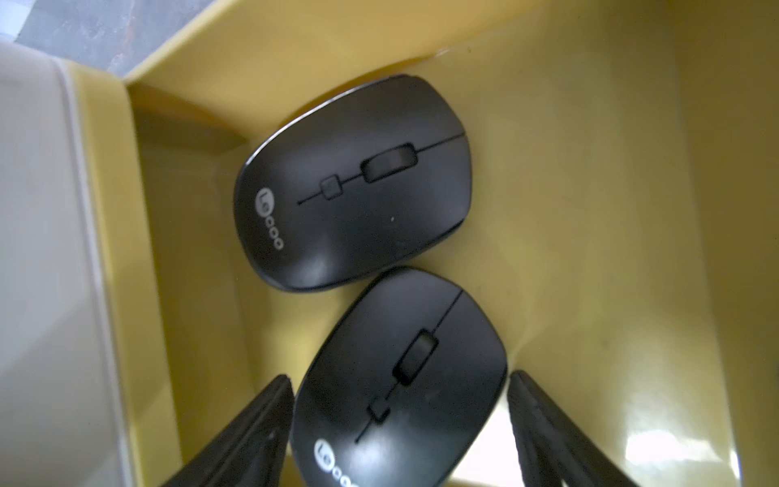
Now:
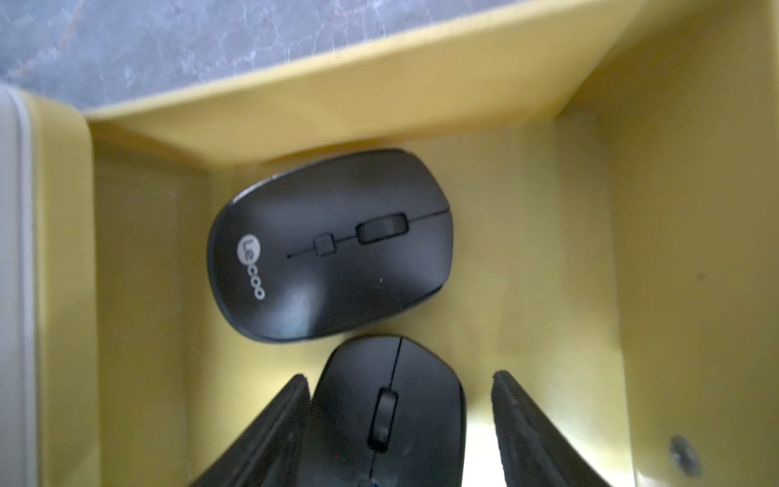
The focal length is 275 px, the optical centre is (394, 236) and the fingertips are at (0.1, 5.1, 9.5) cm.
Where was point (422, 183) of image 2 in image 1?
[431, 107]
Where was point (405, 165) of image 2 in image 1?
[411, 91]
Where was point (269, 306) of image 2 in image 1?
[288, 255]
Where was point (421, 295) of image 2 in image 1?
[441, 232]
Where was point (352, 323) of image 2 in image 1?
[370, 267]
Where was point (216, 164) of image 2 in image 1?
[253, 128]
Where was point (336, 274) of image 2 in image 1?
[346, 217]
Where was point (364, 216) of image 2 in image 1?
[369, 152]
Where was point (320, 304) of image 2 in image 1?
[335, 249]
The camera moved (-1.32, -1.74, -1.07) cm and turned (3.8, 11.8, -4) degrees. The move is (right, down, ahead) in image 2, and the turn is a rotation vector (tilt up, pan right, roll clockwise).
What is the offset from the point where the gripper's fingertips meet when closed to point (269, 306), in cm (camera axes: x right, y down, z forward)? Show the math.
Same point in image 1: (288, 255)
Lens distortion: small
With the camera's turn undone = (288, 255) rotated by (-3.8, -11.8, 4) degrees = (213, 266)
Disparity in x = 213 - 269 = -56 px
Pixels from centre = 213 - 394 = -181 px
Depth = (focal length × move right - pixels from centre × move ahead) / disparity = (275 × (-1.32) - (-181) × (-1.07)) / (-56) = (-363 - 193.67) / (-56) = -556.67 / (-56) = 9.9 cm
Right of the camera ≈ -4.6 cm
Down from the camera ≈ 2.4 cm
Offset = (right, down, depth) - fingertips = (-4.6, 2.4, 9.9) - (0.1, 5.1, 9.5) = (-4.7, -2.7, 0.4) cm
If I closed now, would that point be between the fingertips? no
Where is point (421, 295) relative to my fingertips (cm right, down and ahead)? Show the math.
Same point in image 1: (441, 232)
Lens distortion: small, but non-square pixels can throw off triangulation
Depth by eye ≈ 9.6 cm
Right of the camera ≈ 1.0 cm
Down from the camera ≈ 1.9 cm
Offset = (right, down, depth) - fingertips = (1.0, 1.9, 9.6) - (0.1, 5.1, 9.5) = (0.9, -3.2, 0.1) cm
If I closed now, would that point be between the fingertips? no
